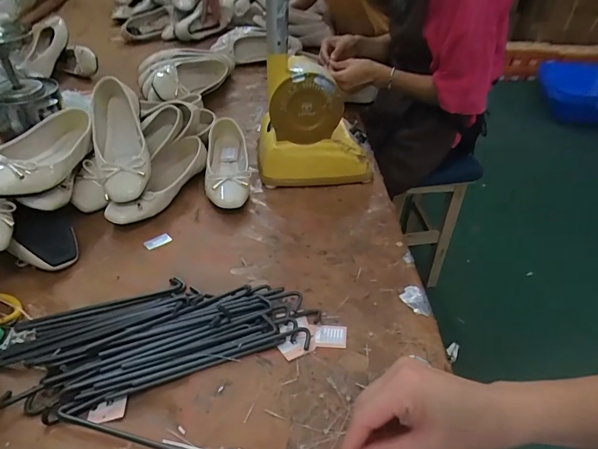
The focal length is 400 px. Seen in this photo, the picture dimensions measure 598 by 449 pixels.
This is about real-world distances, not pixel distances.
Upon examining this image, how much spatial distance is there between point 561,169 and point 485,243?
0.512m

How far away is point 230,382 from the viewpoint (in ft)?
1.463

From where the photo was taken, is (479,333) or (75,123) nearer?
(75,123)

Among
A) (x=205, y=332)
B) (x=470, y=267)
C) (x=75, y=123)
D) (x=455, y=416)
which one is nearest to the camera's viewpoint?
(x=455, y=416)

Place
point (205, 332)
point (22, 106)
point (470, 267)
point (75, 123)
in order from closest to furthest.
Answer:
point (205, 332)
point (75, 123)
point (22, 106)
point (470, 267)

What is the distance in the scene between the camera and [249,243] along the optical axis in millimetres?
638

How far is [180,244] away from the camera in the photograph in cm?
63.9

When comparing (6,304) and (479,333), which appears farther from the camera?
(479,333)

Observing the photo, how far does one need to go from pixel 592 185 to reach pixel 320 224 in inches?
67.56

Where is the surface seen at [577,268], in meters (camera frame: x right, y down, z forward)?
(1.231, 0.196, 1.766)

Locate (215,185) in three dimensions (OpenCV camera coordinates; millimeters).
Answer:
(-144, -68, 685)

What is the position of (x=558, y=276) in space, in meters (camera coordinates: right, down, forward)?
(1.145, 0.229, 1.759)

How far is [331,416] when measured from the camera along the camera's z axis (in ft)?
1.383

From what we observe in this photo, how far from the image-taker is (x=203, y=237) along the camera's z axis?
0.655m

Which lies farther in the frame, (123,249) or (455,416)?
(123,249)

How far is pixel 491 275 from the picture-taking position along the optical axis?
176.5cm

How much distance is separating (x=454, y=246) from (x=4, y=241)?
1.592 m

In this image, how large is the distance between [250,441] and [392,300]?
26.7 centimetres

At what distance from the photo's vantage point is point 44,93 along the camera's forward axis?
2.503 ft

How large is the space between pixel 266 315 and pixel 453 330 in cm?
153.4

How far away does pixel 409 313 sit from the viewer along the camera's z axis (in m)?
0.542

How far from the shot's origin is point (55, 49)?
42.72 inches

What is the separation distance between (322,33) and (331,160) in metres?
0.590
